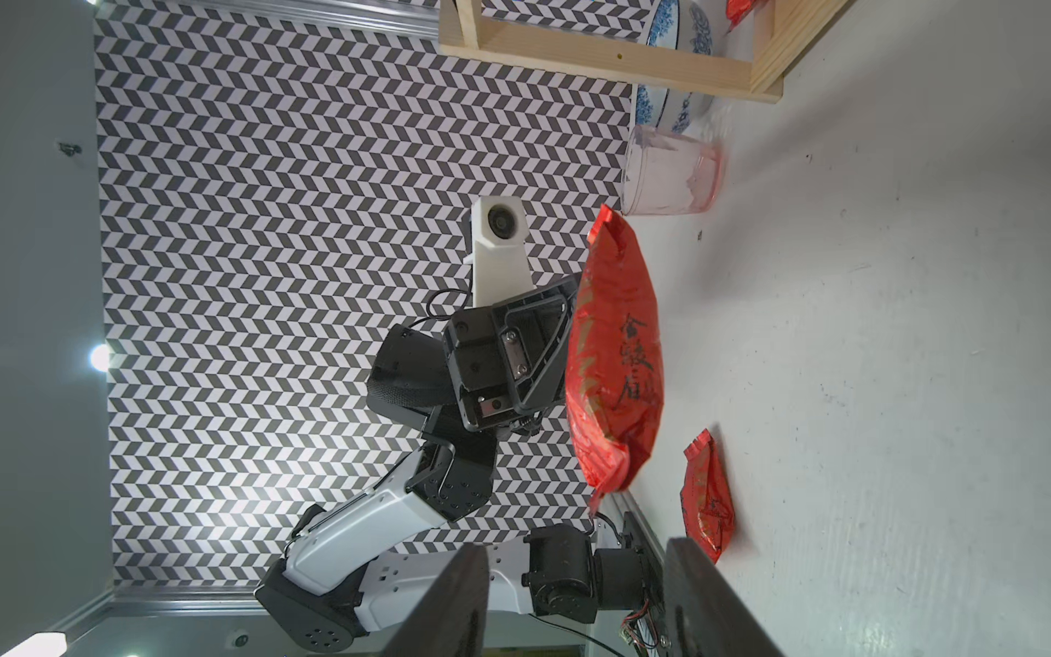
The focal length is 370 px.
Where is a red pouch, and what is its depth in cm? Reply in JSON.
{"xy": [706, 500], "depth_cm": 26.5}
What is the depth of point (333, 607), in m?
0.38
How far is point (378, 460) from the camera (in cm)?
72.0
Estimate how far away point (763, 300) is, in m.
0.24
